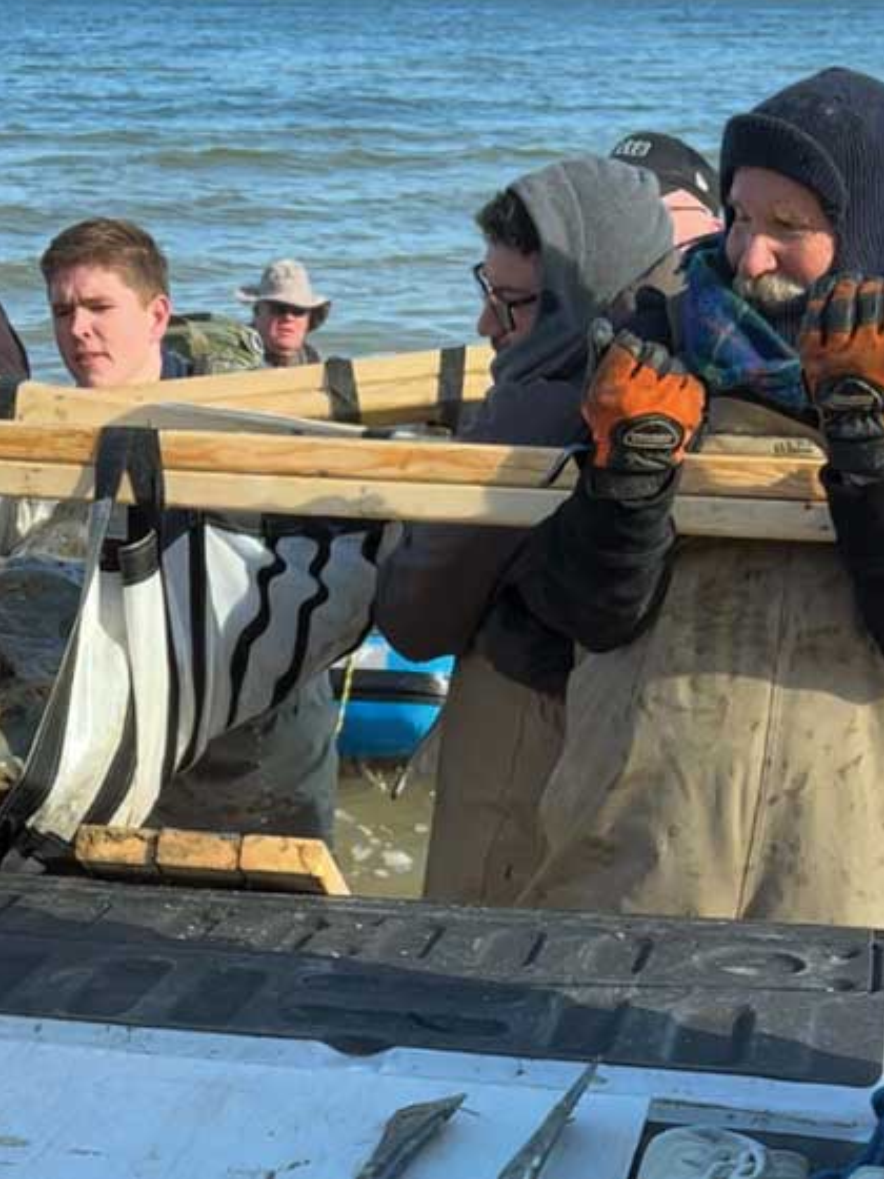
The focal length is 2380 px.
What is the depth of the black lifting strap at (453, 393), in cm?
468.0
